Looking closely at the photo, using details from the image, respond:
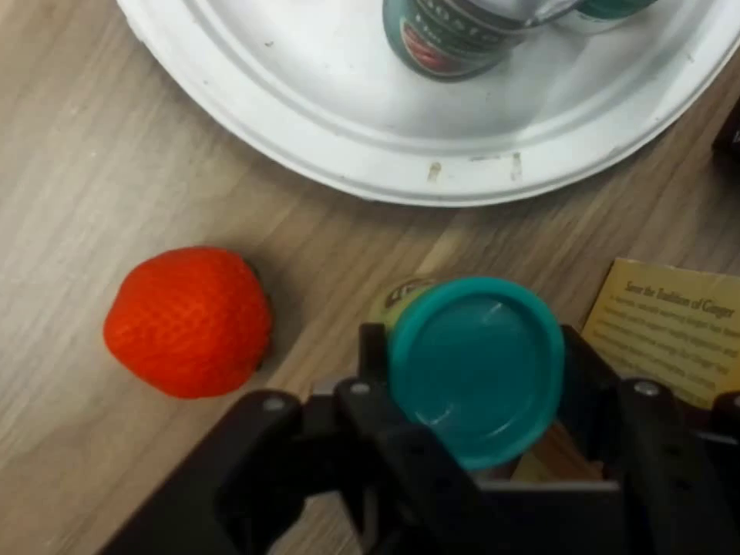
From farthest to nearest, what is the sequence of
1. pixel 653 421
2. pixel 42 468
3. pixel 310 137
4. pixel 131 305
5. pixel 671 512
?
pixel 42 468 → pixel 310 137 → pixel 131 305 → pixel 653 421 → pixel 671 512

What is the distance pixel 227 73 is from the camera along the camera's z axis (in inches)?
6.50

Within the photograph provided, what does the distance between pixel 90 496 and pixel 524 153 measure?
0.609ft

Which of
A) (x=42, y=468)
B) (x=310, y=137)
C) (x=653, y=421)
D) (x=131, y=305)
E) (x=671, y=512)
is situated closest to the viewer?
(x=671, y=512)

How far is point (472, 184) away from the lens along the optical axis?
0.576 ft

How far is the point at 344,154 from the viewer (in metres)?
0.17

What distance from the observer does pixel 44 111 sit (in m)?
0.18

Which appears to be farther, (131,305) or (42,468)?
(42,468)

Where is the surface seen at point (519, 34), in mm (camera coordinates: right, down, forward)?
(37, -60, 139)

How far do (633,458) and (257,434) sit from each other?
67mm

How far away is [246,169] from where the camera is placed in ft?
0.61

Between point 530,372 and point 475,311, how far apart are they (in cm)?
2.3

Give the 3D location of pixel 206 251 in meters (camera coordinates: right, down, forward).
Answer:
(-0.047, -0.008, 0.164)

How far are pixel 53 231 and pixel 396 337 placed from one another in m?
0.12

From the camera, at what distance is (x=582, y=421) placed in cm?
14.0

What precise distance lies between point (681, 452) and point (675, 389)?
66 mm

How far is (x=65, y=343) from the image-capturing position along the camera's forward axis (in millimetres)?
187

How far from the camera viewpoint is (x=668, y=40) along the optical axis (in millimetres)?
183

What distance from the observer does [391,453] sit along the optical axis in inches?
3.72

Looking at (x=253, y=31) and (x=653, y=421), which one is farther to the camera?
(x=253, y=31)

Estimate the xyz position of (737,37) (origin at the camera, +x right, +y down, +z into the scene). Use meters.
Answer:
(0.116, -0.076, 0.180)

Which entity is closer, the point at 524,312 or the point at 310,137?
the point at 524,312

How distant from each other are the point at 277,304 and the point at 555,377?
93mm
